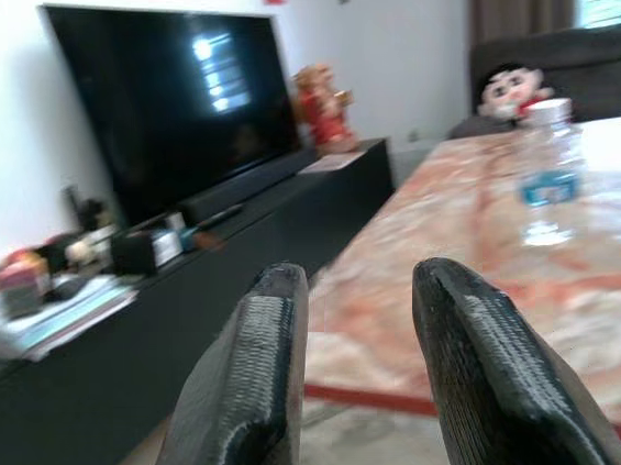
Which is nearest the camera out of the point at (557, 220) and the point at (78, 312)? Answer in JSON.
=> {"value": "point at (557, 220)"}
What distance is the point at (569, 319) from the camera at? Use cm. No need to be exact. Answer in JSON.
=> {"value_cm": 32}
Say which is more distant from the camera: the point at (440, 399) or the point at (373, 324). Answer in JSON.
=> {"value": "point at (373, 324)"}
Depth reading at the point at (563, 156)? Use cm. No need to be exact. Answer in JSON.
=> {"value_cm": 40}
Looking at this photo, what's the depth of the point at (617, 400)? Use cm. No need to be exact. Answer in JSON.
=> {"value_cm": 24}
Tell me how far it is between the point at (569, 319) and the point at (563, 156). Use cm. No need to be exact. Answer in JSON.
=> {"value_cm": 16}
